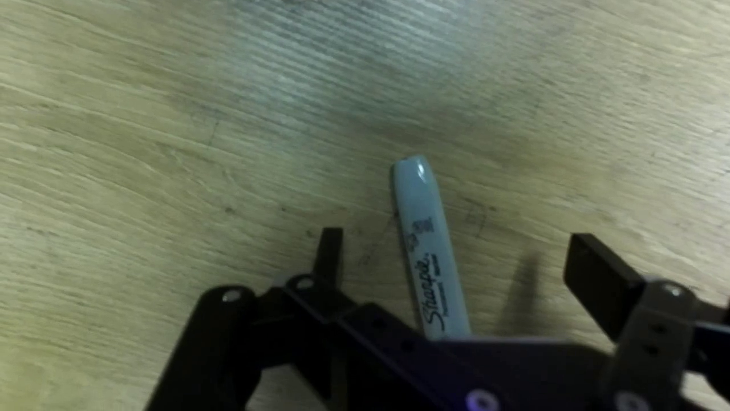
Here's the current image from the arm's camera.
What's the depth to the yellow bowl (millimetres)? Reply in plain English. I can't tell, because I don't see any yellow bowl.
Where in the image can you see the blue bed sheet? I don't see the blue bed sheet anywhere in the frame.
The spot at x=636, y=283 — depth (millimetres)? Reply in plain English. The spot at x=636, y=283 lies at roughly 124 mm from the camera.
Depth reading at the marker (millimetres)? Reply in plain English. Seen from the camera, the marker lies at a depth of 172 mm.
